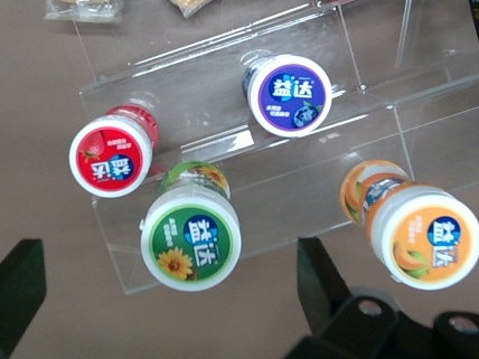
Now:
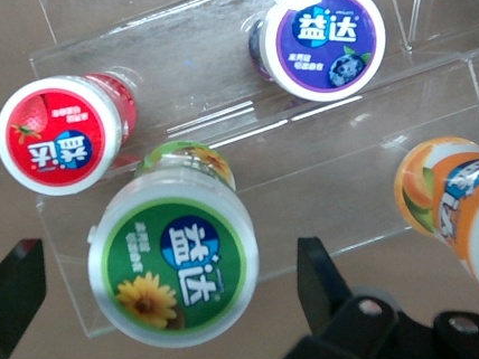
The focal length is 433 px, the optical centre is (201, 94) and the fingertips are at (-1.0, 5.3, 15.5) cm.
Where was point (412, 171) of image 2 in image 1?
[351, 183]
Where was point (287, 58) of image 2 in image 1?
[265, 108]
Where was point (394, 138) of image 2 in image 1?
[341, 158]
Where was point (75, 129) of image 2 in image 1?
[122, 153]
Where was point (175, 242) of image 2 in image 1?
[192, 230]
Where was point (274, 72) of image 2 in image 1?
[256, 117]
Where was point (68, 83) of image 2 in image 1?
[118, 123]
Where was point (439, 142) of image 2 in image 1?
[369, 164]
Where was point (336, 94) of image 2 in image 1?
[298, 132]
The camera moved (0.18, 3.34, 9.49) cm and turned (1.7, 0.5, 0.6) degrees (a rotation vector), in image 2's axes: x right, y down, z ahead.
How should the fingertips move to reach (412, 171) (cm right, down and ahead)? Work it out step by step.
Same point in image 1: (351, 183)
Lens distortion: small
With the camera's turn undone = (351, 183) rotated by (-1.7, -0.5, -0.6) degrees = (349, 195)
Shift in x = 349 - 412 = -63 px
Pixels from centre = 349 - 201 = 148 px
Depth = (focal length × move right - pixels from centre × move ahead) / shift = (433 × 0.18 - 148 × 9.49) / (-63) = (77.94 - 1404.52) / (-63) = -1326.58 / (-63) = 21.1 cm
Right of the camera = (x - centre x) × depth / focal length = (412 - 201) × 21.1 / 433 = 10.3 cm
Down from the camera = (y - centre y) × depth / focal length = (171 - 94) × 21.1 / 433 = 3.8 cm
Offset = (right, down, depth) - fingertips = (10.3, 3.8, 21.1) - (-1.0, 5.3, 15.5) = (11.3, -1.5, 5.6) cm
Would closing now pinch that exact spot? no
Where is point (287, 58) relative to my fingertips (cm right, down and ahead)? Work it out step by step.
Same point in image 1: (265, 108)
Lens distortion: small
With the camera's turn undone = (265, 108) rotated by (-1.7, -0.5, -0.6) degrees = (261, 120)
Shift in y = 120 - 58 = 62 px
Pixels from centre = 120 - 94 = 26 px
Depth = (focal length × move down - pixels from centre × move ahead) / shift = (433 × 3.34 - 26 × 9.49) / 62 = (1446.22 - 246.74) / 62 = 1199.48 / 62 = 19.3 cm
Right of the camera = (x - centre x) × depth / focal length = (287 - 201) × 19.3 / 433 = 3.8 cm
Down from the camera = (y - centre y) × depth / focal length = (58 - 94) × 19.3 / 433 = -1.6 cm
Offset = (right, down, depth) - fingertips = (3.8, -1.6, 19.3) - (-1.0, 5.3, 15.5) = (4.8, -6.9, 3.8) cm
Would closing now pinch that exact spot? no
